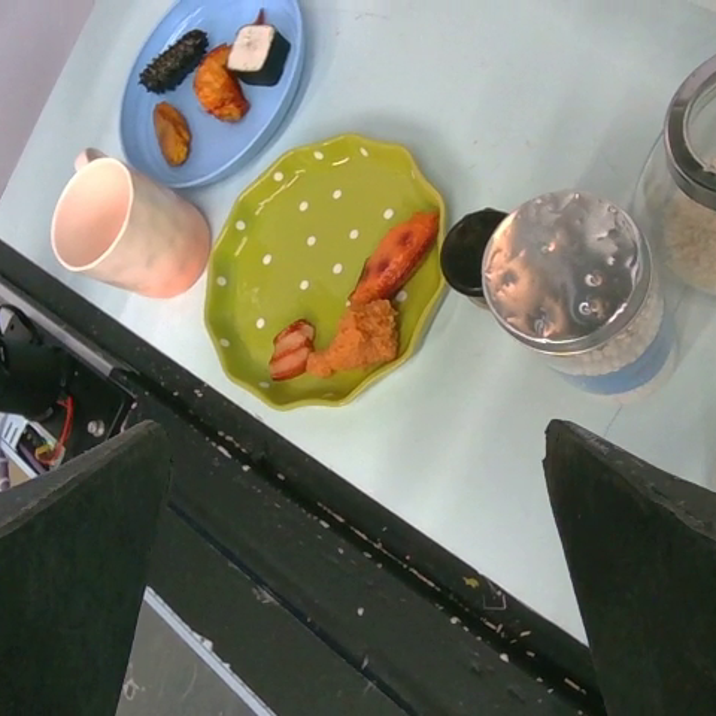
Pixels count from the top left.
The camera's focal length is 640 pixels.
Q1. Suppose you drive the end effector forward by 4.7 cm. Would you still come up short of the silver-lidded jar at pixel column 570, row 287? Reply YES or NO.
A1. YES

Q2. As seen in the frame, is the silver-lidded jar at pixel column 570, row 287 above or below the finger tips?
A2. above

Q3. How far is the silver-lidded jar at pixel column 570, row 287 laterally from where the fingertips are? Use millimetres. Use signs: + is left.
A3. -73

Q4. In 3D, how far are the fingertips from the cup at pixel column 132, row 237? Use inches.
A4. 14.0

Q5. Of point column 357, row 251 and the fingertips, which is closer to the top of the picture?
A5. point column 357, row 251

